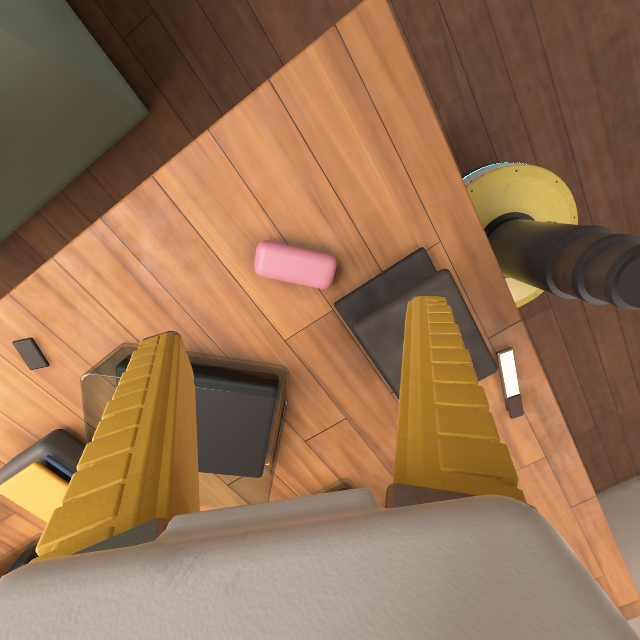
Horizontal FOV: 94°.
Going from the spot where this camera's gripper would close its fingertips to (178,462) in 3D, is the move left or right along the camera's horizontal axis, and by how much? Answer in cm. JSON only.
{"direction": "left", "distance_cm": 2.6}

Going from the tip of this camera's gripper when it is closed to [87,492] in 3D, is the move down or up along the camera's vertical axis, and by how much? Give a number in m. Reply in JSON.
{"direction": "down", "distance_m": 0.030}

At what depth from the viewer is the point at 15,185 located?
84.8 cm

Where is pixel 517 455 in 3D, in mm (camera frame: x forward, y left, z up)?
(586, -387, -265)

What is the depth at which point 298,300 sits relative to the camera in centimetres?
44.3

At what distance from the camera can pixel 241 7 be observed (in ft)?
2.87

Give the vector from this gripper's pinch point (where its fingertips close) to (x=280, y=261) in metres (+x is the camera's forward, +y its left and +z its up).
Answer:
(0.224, 0.039, 0.085)

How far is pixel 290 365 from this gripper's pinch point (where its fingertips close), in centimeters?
32.4

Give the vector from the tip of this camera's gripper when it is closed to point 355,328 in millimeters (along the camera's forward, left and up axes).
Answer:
(223, -59, -2)

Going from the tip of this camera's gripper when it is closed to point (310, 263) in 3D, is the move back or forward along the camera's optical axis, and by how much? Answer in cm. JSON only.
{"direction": "forward", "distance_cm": 22.7}

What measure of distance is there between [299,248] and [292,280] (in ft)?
0.14

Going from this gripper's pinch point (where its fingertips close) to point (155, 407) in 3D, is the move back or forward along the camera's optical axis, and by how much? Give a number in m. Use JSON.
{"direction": "back", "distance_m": 0.072}

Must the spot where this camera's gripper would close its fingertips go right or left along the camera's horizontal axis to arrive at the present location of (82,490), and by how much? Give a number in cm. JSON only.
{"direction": "left", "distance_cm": 4.2}

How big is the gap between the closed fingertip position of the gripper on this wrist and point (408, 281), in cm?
30.2

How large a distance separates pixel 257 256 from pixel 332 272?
10.1 centimetres

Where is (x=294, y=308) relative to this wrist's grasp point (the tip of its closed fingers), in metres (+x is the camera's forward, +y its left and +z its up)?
(0.279, 0.026, 0.026)

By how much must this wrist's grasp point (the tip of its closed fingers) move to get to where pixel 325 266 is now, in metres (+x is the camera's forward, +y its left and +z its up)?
(0.230, -0.020, 0.080)

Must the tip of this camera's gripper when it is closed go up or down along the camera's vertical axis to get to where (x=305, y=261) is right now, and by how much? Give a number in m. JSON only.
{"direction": "up", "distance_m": 0.086}

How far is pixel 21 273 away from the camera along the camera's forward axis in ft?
3.67

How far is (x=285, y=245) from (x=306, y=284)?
58 millimetres
